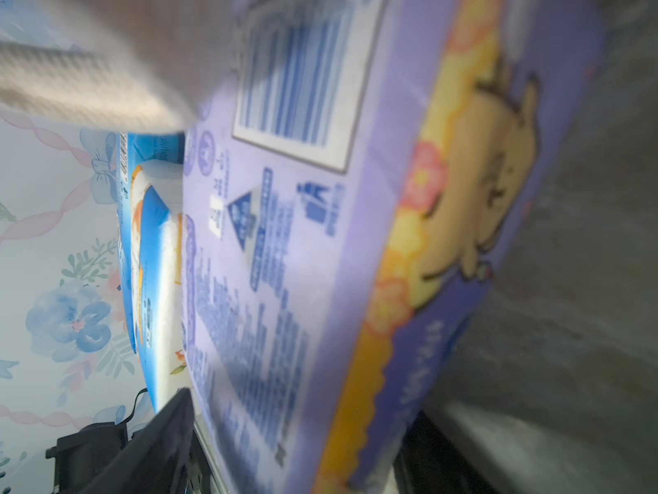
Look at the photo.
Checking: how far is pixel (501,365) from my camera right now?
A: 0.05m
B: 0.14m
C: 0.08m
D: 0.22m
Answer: C
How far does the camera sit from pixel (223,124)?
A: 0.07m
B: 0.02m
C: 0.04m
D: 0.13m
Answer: A
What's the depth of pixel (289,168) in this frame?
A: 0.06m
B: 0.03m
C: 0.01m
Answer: A
